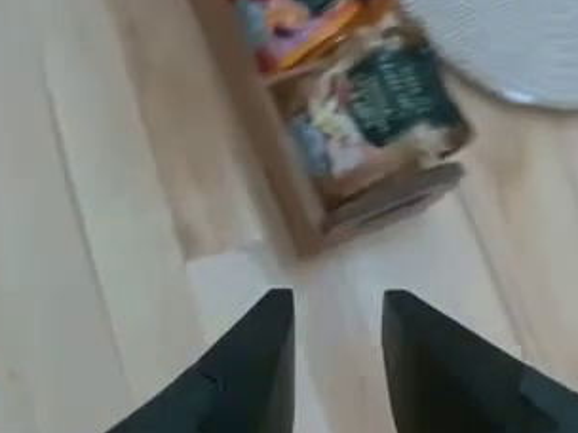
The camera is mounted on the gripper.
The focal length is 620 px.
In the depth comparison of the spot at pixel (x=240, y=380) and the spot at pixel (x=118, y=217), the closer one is the spot at pixel (x=240, y=380).
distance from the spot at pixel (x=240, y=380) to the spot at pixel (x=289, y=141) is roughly 23.0 cm
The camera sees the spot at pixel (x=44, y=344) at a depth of 29.9 cm.
